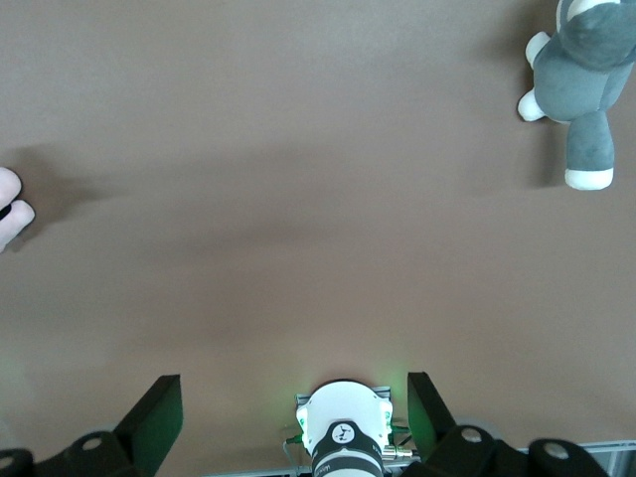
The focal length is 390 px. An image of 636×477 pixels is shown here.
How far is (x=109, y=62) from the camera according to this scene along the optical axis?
1.734 feet

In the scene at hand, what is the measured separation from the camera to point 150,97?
21.46 inches

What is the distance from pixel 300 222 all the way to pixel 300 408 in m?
0.385

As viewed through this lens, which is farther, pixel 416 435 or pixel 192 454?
pixel 192 454

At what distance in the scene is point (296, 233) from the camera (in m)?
0.620

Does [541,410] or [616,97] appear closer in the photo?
[616,97]

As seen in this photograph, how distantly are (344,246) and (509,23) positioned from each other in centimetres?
38.6

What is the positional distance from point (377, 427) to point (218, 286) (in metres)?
0.376

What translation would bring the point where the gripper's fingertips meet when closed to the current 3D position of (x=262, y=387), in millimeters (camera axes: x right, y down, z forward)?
(-101, 224, 576)

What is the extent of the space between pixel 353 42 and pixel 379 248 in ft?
1.008

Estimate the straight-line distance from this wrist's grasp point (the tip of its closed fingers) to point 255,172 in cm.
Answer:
45.9

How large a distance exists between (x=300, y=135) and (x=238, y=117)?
0.302 ft

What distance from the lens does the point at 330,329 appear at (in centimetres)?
68.8

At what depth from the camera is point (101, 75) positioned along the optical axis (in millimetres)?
535

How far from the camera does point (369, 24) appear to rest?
1.663ft

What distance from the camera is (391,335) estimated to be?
69.1 cm

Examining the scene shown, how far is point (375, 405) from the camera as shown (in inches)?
28.19

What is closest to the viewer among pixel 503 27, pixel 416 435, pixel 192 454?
pixel 416 435

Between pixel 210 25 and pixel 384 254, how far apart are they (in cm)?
41.9

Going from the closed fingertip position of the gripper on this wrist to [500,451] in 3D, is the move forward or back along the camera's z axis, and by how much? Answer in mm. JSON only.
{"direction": "back", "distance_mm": 63}

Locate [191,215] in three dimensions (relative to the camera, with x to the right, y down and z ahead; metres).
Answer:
(-0.205, -0.040, 0.611)

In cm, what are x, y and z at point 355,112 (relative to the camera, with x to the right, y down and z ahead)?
(5.0, -18.2, 54.9)

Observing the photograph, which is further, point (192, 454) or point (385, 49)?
point (192, 454)

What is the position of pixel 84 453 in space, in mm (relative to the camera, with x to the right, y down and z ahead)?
(-61, 55, 99)

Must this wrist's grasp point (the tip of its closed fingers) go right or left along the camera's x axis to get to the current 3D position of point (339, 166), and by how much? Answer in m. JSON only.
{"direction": "right", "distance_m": 0.039}

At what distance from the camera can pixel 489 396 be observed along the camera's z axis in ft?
2.432

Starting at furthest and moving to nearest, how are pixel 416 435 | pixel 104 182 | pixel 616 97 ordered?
pixel 104 182
pixel 616 97
pixel 416 435
